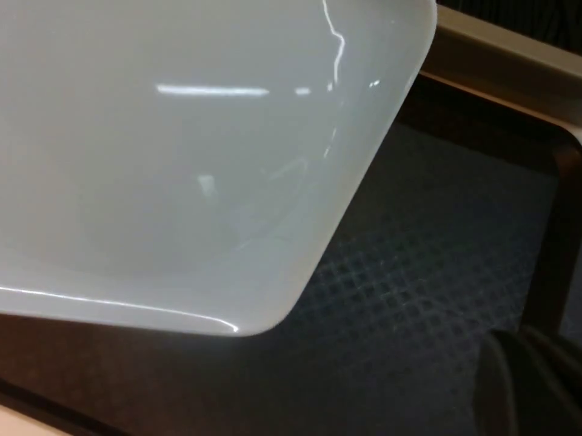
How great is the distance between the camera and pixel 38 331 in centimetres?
34.3

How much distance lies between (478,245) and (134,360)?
231mm

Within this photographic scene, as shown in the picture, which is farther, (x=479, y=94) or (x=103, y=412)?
(x=479, y=94)

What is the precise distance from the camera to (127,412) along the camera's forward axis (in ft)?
1.08

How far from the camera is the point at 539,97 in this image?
369 mm

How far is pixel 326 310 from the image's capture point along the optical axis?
34.7cm

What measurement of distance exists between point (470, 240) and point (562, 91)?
11.2 centimetres

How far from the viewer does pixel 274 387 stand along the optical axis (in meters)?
0.33

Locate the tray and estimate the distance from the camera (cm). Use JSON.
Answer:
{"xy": [417, 255], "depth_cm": 35.8}

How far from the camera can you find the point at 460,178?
1.232 ft

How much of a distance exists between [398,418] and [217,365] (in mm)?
114

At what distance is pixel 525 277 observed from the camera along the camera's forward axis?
355mm

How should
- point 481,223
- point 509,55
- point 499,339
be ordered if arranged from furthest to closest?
point 481,223 > point 509,55 > point 499,339

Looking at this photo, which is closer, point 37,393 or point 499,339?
point 499,339

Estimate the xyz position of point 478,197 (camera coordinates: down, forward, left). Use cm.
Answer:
(-1.4, 37.1, -12.8)

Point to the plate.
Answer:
(131, 151)

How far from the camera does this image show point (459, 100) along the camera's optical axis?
393 millimetres

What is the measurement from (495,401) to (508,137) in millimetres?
335

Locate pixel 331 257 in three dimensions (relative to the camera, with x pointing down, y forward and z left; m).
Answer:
(0.026, 0.358, -0.026)
